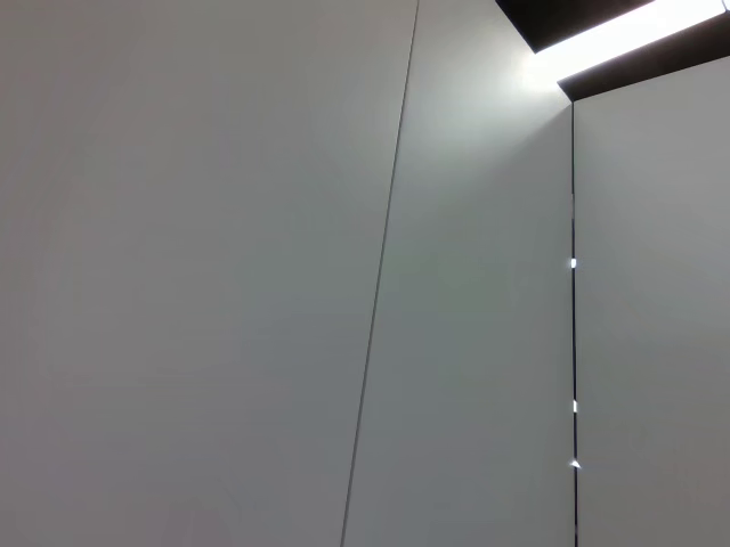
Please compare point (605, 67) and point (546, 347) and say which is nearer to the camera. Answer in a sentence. Comparing how far point (605, 67) and point (546, 347) are from the camera, the nearer is point (546, 347).
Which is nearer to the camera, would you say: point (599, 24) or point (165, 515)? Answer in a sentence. Of point (599, 24) and point (165, 515), the one in front from the camera's view is point (165, 515).
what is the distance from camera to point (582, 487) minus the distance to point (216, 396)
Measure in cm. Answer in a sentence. From the camera, point (582, 487) is more distant than point (216, 396) by 45 cm.
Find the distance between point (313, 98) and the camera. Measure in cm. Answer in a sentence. Measured from the camera, point (313, 98) is 58 cm away.
